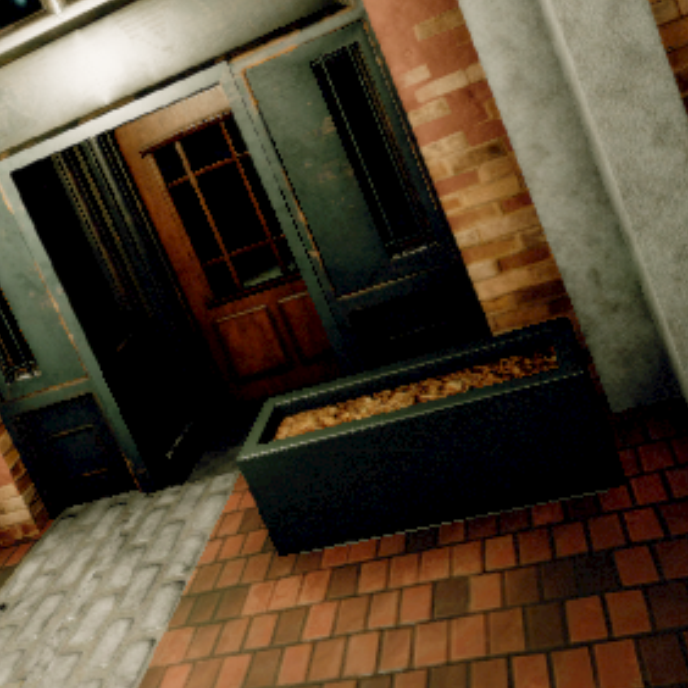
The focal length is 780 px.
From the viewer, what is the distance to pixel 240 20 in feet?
11.8

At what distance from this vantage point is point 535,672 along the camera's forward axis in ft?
8.83

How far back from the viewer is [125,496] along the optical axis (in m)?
4.82

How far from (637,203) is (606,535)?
3.94 ft

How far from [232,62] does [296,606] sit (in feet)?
7.99

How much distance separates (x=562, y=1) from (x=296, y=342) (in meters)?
3.25

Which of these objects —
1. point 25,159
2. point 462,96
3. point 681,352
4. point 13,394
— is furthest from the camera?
point 13,394

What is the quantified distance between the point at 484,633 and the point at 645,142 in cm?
178

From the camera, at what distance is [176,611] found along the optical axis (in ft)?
12.0

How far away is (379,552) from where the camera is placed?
11.5 feet

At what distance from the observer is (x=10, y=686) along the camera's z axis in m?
3.55

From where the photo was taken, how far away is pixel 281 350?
5.53 meters

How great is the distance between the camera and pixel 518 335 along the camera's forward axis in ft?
11.5

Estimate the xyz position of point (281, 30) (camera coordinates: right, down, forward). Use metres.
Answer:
(-0.30, -1.53, 3.57)

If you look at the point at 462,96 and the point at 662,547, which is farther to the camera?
the point at 462,96

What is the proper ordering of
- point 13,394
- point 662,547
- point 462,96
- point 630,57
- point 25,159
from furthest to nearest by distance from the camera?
point 13,394
point 25,159
point 462,96
point 662,547
point 630,57

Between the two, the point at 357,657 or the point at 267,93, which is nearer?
the point at 357,657

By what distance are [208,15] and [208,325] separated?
2.44m

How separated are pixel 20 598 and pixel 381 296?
2420mm

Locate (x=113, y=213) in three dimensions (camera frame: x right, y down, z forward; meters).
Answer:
(-1.57, -0.90, 5.08)

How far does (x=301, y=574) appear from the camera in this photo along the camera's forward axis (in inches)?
140

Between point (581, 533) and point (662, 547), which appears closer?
point (662, 547)

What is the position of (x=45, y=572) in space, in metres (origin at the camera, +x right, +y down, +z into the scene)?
(-1.62, 1.18, 4.35)
